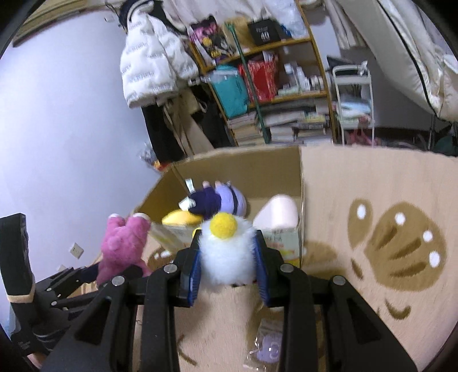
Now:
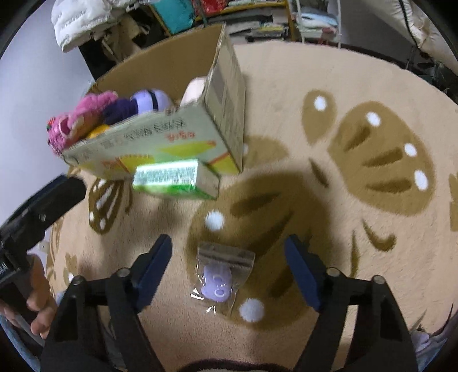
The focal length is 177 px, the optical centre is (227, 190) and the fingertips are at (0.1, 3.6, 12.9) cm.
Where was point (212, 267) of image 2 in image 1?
[272, 337]
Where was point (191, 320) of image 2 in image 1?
out of view
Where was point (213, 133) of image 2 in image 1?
[296, 246]
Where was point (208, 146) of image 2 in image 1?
[288, 253]
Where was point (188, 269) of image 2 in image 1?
[247, 338]
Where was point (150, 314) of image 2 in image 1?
[198, 370]
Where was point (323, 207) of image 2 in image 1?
[358, 293]
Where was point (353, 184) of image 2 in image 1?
[380, 275]
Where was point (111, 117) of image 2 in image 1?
[197, 207]
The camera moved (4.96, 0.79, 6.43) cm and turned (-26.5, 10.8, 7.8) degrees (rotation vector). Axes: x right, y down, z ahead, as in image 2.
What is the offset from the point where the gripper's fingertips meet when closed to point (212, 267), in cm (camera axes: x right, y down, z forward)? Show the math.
Match in image 1: (272, 337)
Lens distortion: too large to triangulate
Depth ≈ 16.4 cm
Right of the camera ≈ -1.5 cm
Down from the camera ≈ 7.7 cm
Offset = (right, down, depth) − fingertips = (-1.5, 7.7, 16.4) − (0.1, 3.6, 12.9) = (-1.6, 4.1, 3.5) cm
Between the fingers? no
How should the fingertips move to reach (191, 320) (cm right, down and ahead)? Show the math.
Match in image 1: out of view, so can't triangulate
Depth ≈ 15.4 cm
Right of the camera ≈ -4.1 cm
Down from the camera ≈ 14.4 cm
Offset = (right, down, depth) − fingertips = (-4.1, 14.4, 15.4) − (0.1, 3.6, 12.9) = (-4.2, 10.8, 2.5) cm
Between the fingers? no
